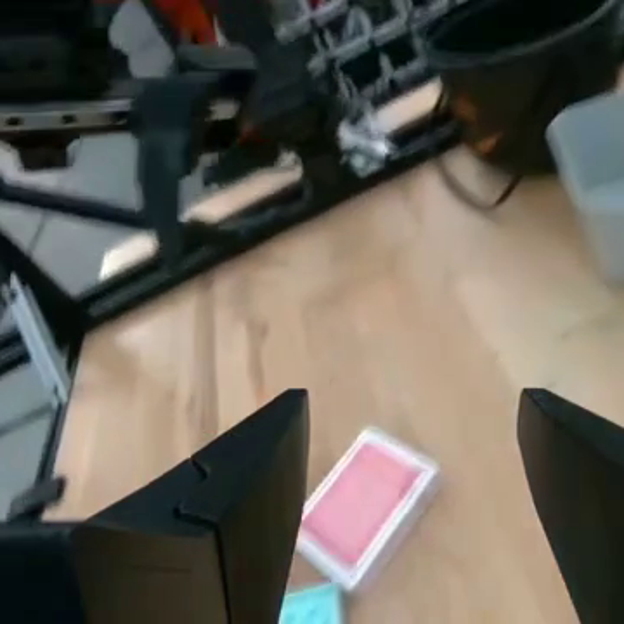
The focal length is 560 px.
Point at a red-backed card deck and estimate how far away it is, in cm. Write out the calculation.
Location: (366, 503)
Edges: (318, 568), (408, 449)
Size in the image = sqrt((408 - 318)**2 + (568 - 449)**2) = 149 px
Real size ~ 9.2 cm
Depth = focal length * real size / size in the image = 560 * 9.2 / 149 = 34.6 cm
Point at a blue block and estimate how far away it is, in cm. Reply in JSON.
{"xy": [309, 598], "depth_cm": 33.5}
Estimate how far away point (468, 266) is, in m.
0.496
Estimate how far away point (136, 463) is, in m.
0.495
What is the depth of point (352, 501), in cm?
36.1
